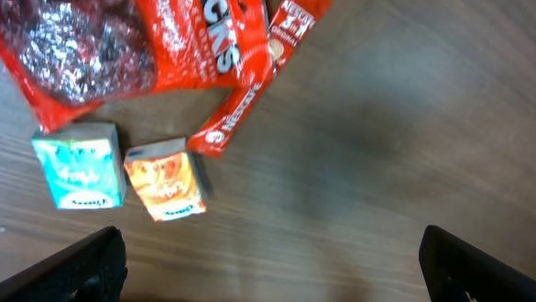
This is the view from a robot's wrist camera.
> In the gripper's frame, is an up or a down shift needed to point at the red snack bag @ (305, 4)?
Up
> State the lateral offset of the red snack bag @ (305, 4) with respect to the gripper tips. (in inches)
Right: 0.9 in
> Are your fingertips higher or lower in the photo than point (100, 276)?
Higher
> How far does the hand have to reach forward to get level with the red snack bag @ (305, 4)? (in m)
0.155 m
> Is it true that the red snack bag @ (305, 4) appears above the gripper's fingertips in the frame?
Yes
